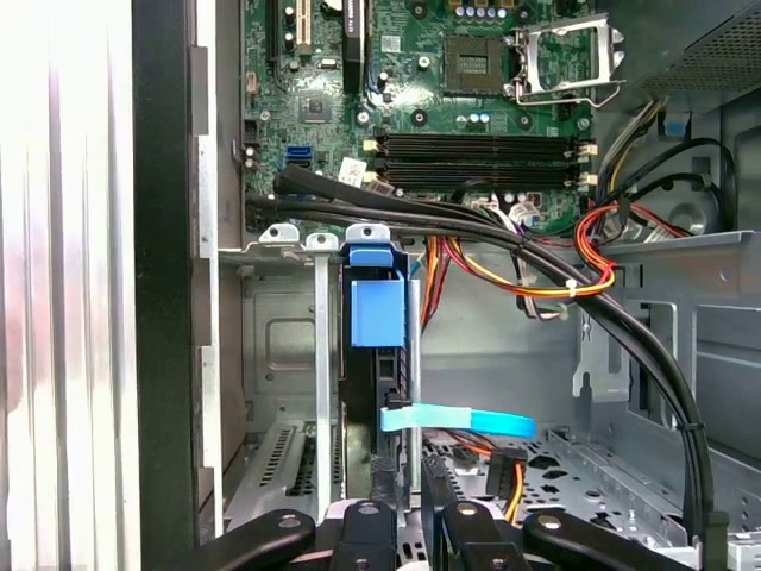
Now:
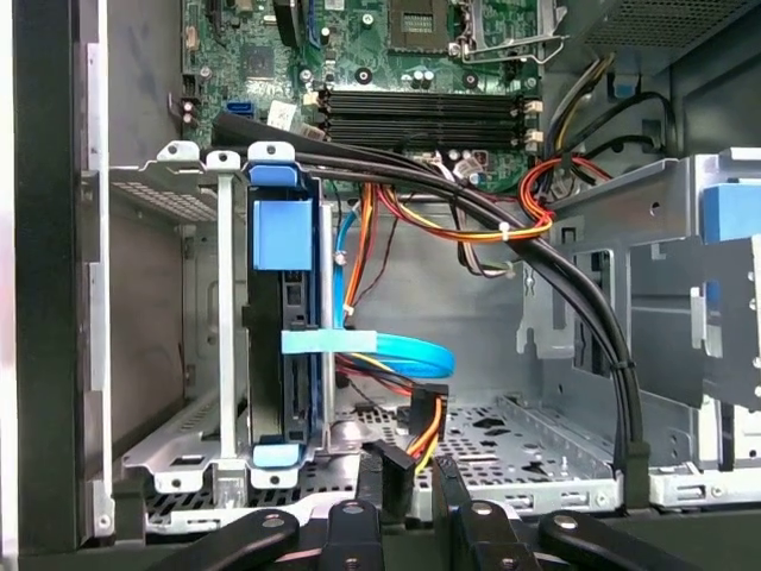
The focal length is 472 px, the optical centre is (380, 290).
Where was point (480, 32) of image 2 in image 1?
[535, 74]
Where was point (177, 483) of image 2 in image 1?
hidden
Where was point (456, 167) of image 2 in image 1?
[511, 210]
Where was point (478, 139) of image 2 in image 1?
[532, 181]
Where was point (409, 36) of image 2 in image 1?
[465, 77]
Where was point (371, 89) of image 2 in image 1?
[428, 132]
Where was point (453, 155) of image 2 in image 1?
[508, 197]
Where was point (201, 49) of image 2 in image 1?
[260, 93]
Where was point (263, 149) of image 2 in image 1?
[360, 231]
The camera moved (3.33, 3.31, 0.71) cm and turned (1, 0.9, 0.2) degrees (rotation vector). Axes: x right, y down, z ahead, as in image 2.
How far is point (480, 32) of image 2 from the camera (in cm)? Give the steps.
Match in image 1: (535, 74)
Lens distortion: small
With the camera's turn undone = (535, 74) rotated by (-1, -0.9, -0.2) degrees = (525, 84)
Disparity in y = 84 − 32 = 52 px
Pixels from centre = 84 − 290 = -206 px
Depth = (focal length × move down − pixels from centre × move ahead) ÷ disparity = (472 × 3.31 − (-206) × 0.71) ÷ 52 = (1562.32 − (-146.26)) ÷ 52 = 1708.58 ÷ 52 = 32.9 cm
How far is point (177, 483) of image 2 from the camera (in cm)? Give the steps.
Match in image 1: hidden, so can't triangulate
Depth by eye ≈ 17.2 cm
